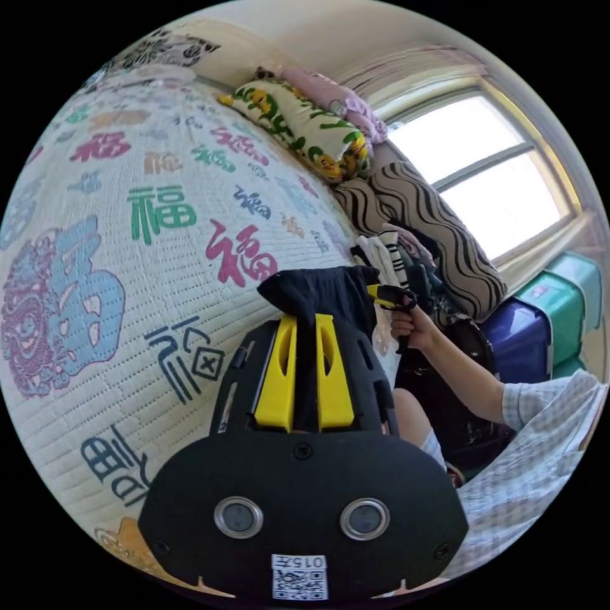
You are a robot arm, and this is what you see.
[INFO] quilted bed (x, y): (159, 255)
[INFO] less depth (the spot at pixel (208, 344) vs the spot at pixel (419, 422)): The spot at pixel (208, 344)
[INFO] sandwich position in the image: No sandwich in view
